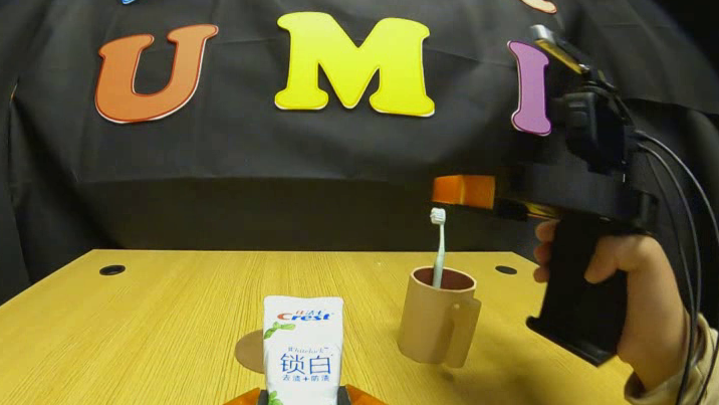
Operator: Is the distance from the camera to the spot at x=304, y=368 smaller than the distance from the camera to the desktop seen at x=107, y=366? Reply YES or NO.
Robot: YES
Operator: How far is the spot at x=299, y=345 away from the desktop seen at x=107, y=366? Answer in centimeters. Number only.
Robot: 24.8
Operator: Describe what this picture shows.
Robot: A toothbrush stands in a brown cup on a wooden desktop, with a white Crest tube in front, a hand holding a black and orange gripper device on the right, and colourful letters on a black cloth behind.
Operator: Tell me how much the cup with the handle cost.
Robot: I can't tell what the cup cost from the photo.
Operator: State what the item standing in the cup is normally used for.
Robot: Brushing teeth
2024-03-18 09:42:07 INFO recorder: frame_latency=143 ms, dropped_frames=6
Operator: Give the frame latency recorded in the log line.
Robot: 143 ms
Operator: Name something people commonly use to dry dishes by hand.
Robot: A tea towel
